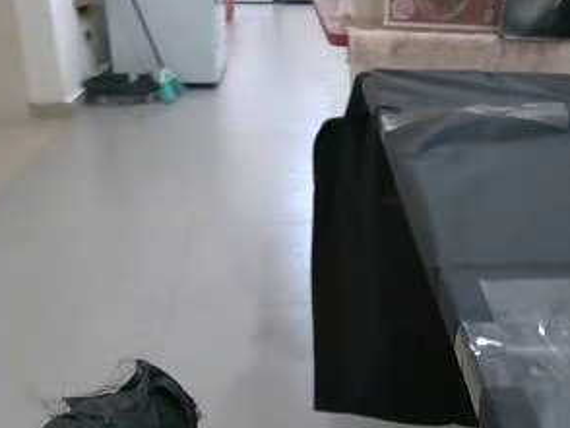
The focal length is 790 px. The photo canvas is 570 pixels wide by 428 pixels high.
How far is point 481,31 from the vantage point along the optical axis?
4.112 ft

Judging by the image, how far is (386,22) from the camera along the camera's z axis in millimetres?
1271

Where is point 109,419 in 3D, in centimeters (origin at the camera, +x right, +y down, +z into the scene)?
(-1.9, 2.2, 8.7)

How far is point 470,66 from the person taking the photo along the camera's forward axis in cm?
124.1

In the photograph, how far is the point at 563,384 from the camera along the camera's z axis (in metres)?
0.311

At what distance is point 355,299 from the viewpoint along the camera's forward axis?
3.527 feet

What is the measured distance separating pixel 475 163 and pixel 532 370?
29.7 centimetres

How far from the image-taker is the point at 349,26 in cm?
127.3

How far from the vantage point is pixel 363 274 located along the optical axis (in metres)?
1.042

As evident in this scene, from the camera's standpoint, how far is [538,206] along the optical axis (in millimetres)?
509

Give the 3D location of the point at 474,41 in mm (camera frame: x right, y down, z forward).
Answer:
(296, -268, 1232)

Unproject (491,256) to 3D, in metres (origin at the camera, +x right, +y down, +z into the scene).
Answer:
(0.117, 0.024, 0.435)

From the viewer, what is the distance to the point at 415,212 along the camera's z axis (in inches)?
20.44
